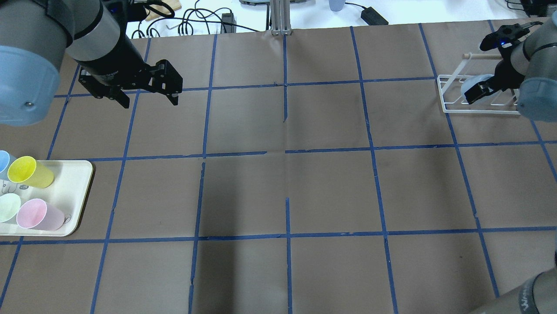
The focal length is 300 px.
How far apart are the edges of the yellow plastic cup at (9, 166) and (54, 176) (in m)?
0.104
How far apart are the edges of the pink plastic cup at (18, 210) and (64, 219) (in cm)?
10.2
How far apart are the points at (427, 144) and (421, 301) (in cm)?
41.5
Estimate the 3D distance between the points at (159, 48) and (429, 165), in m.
0.970
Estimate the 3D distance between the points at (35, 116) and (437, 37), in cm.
113.3
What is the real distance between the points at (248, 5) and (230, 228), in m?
0.914
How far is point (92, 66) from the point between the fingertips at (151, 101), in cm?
16.3
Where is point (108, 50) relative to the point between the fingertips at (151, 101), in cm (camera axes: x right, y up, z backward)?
1.9, 3.3, 17.4
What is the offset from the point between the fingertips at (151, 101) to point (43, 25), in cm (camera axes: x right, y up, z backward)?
2.3, 1.7, 28.6
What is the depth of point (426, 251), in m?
0.749
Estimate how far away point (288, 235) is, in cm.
78.4
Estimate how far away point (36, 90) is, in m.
0.265
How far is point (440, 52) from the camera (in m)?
0.995
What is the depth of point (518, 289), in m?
0.328
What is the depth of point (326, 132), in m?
0.902
